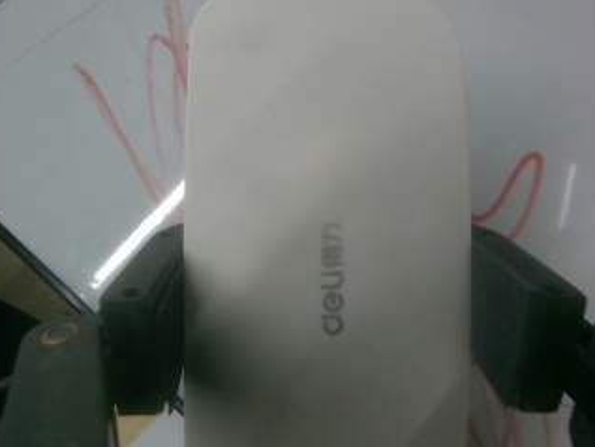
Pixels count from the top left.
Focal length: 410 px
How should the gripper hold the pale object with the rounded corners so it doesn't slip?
Squeeze it firmly by both long sides.

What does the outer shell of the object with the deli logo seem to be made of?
Smooth, pale plastic

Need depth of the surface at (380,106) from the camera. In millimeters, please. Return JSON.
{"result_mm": 86}

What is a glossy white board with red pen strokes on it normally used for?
It is used for writing or drawing with markers that can be wiped off.

